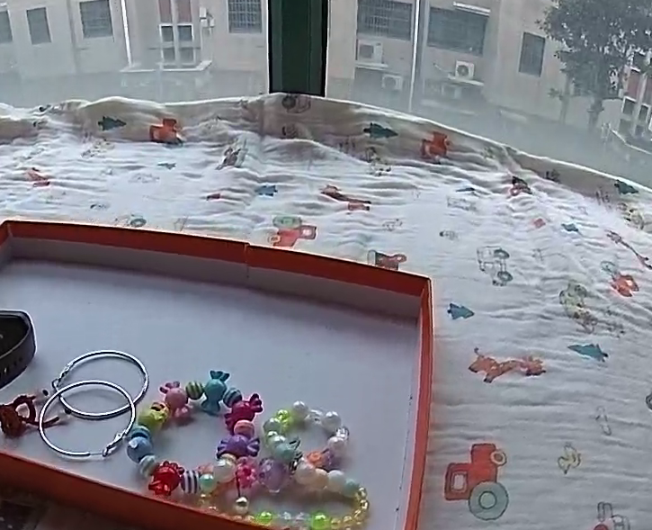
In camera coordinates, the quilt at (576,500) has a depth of 246 mm.
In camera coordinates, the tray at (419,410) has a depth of 262 mm.
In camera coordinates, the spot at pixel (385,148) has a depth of 550 mm.
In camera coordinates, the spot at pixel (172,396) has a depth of 257 mm.
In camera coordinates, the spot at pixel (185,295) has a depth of 343 mm.
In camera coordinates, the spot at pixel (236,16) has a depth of 546 mm.
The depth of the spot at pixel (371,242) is 422 mm.
